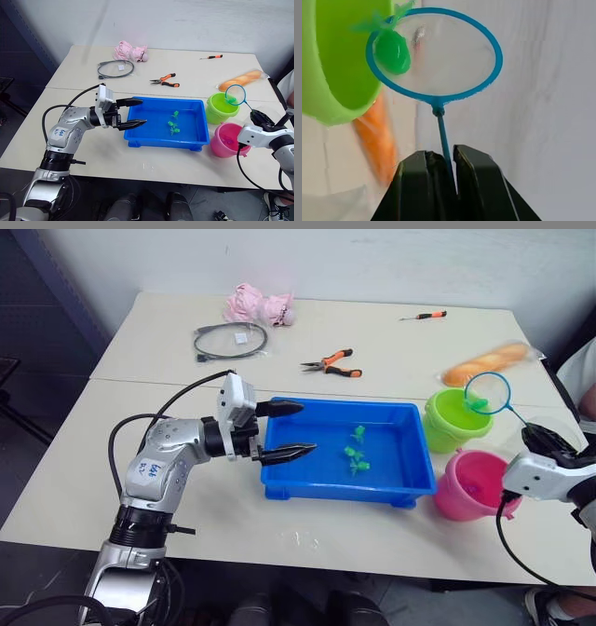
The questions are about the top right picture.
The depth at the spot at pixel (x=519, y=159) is 0.645 meters.
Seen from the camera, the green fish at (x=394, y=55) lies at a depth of 0.169 meters.
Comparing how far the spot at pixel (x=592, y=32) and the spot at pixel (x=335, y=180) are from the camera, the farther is the spot at pixel (x=592, y=32).
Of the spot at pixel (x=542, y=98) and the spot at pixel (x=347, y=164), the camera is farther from the spot at pixel (x=542, y=98).
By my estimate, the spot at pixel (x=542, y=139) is 0.619 meters from the camera.
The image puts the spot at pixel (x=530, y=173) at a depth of 0.651 meters.
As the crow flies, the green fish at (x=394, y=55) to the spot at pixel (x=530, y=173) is 0.544 meters.
